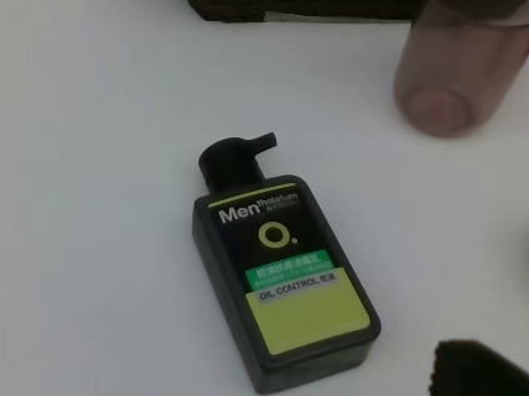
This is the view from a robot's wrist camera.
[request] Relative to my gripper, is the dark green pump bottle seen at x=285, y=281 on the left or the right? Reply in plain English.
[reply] In the photo, the dark green pump bottle seen at x=285, y=281 is found to the right of the gripper.
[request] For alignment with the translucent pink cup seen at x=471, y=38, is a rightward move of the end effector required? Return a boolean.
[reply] true
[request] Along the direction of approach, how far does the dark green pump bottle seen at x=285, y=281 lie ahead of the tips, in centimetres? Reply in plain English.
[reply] Along the tool axis, the dark green pump bottle seen at x=285, y=281 sits beyond the tool tip by 22.5 cm.
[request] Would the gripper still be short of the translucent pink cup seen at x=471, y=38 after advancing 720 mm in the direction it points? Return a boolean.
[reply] false
